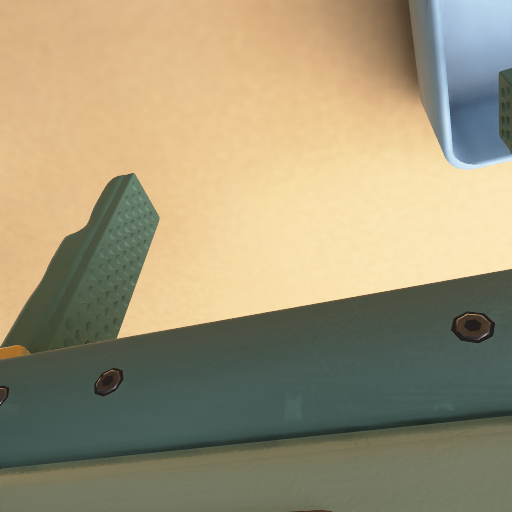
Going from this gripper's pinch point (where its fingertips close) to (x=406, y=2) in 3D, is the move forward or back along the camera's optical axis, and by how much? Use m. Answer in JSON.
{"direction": "forward", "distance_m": 0.034}

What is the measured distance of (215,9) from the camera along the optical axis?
19.0 cm

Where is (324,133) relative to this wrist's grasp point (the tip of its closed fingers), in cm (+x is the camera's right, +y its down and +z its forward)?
(1.6, -2.5, 7.3)

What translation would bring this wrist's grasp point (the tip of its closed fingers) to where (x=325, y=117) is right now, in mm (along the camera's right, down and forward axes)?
(16, -31, 68)

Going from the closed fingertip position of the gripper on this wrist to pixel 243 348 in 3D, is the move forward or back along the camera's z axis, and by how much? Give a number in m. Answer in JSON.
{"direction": "back", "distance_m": 0.082}

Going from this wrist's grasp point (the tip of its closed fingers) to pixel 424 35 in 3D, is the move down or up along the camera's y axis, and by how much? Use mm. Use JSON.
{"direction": "up", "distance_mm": 40}

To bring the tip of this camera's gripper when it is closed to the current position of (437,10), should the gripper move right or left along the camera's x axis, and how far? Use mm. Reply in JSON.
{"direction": "right", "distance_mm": 36}

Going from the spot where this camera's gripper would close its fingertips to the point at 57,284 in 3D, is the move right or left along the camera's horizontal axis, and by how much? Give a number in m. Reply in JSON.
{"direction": "left", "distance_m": 0.065}

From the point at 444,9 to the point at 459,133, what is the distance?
46 millimetres

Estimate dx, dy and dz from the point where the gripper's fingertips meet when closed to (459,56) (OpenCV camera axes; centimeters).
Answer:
(6.4, -4.7, 3.9)

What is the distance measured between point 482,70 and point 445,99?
55mm

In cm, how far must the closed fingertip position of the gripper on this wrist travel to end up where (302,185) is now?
9.4

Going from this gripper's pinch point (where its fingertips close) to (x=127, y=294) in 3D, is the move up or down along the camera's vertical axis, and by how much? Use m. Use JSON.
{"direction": "down", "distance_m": 0.043}

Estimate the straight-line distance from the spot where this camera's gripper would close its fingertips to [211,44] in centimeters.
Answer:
8.3

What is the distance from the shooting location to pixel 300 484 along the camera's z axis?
4.9cm

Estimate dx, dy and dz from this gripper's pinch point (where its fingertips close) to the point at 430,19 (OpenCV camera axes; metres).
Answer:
(0.035, -0.037, -0.011)

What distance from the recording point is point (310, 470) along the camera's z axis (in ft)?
0.163

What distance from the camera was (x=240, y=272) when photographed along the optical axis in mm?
286

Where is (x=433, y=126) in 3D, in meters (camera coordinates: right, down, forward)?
(0.066, -0.048, 0.176)
